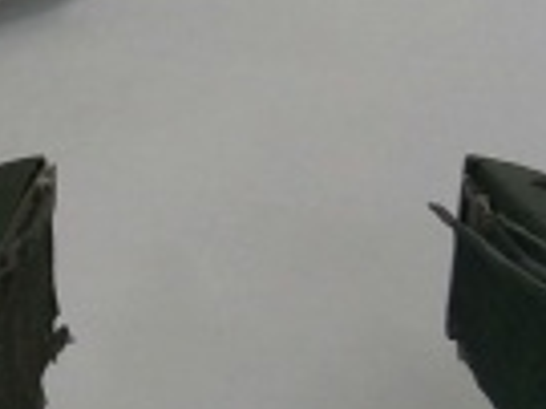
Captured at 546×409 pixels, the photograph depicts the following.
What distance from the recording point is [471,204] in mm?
100

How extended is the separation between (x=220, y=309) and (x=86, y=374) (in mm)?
28

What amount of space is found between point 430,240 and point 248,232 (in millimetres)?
37

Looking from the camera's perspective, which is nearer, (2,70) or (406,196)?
(406,196)

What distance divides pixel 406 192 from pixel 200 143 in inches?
2.04

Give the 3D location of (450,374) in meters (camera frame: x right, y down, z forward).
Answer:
(0.029, 0.028, 0.152)

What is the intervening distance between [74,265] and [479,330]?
111mm

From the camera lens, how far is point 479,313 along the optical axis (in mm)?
96

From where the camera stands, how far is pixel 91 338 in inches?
6.75

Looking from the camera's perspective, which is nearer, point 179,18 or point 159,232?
point 159,232

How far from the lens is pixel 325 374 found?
0.157 metres

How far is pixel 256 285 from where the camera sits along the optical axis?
174 mm

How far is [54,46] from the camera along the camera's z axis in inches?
9.94

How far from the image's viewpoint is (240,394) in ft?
0.513

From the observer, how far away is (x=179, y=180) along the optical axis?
200 millimetres

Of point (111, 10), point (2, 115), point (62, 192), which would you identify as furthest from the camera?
point (111, 10)

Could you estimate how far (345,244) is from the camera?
177 millimetres

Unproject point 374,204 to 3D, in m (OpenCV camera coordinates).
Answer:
(0.020, 0.000, 0.184)

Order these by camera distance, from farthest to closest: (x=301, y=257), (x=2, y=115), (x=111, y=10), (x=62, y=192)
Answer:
(x=111, y=10), (x=2, y=115), (x=62, y=192), (x=301, y=257)

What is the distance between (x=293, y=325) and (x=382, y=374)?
0.020 metres

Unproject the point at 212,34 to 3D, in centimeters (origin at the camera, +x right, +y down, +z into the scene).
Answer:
(-1.7, -4.7, 24.1)

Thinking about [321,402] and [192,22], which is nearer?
[321,402]

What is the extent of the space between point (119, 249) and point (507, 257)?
0.367 ft
